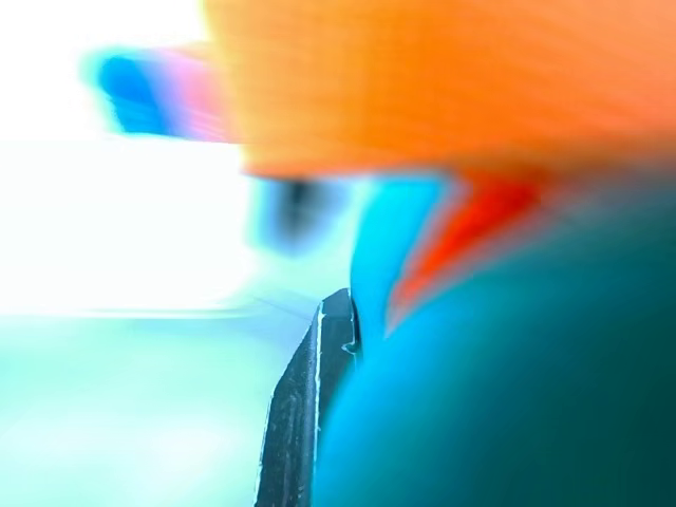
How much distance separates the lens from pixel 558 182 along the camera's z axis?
0.067 m

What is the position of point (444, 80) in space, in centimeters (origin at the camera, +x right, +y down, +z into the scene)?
(2.0, -3.1, 7.5)

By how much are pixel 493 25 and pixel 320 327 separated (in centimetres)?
5.8

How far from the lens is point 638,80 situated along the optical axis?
0.062 meters

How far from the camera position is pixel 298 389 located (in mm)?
70

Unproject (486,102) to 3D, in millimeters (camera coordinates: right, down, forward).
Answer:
(27, -27, 73)

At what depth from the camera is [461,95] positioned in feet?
0.248

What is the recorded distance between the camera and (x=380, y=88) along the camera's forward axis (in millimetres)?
80

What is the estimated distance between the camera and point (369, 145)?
8.4cm

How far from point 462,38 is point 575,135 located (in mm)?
24

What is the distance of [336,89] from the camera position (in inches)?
3.18

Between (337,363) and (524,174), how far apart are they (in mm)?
45

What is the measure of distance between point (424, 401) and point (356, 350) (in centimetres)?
2.2

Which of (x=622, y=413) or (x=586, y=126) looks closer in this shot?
(x=622, y=413)

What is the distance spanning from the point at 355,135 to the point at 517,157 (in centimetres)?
3.1

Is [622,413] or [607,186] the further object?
[607,186]

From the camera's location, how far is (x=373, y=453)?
5.1 centimetres

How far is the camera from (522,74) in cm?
6.5

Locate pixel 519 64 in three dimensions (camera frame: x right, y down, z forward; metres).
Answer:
(0.029, -0.029, 0.065)
